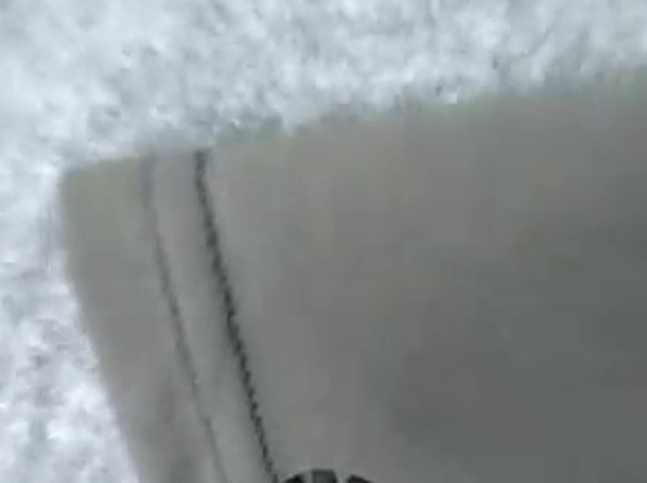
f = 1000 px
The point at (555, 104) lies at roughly 137 millimeters from the camera.
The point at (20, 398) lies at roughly 146 millimeters from the camera.
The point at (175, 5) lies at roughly 139 millimeters from the camera.
